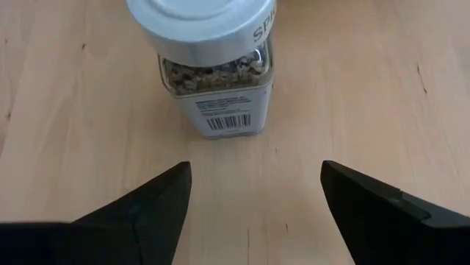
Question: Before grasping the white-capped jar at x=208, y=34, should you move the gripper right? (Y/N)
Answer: N

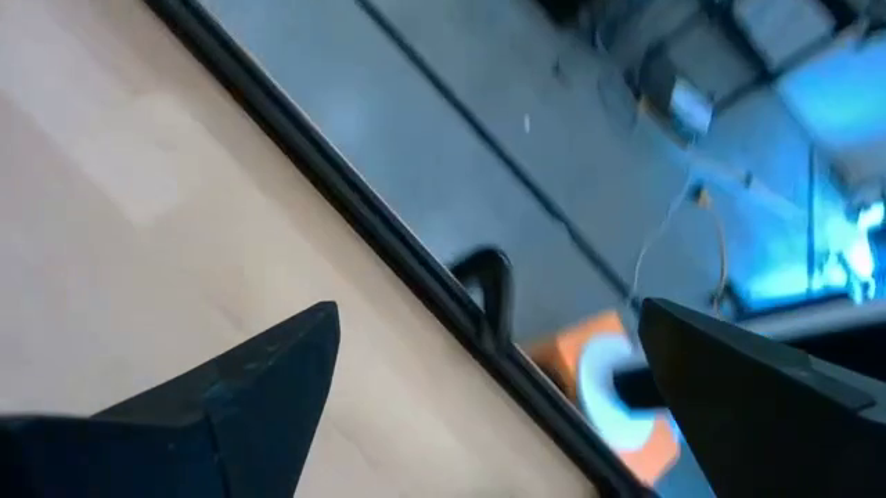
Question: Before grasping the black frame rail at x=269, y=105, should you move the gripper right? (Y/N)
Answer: N

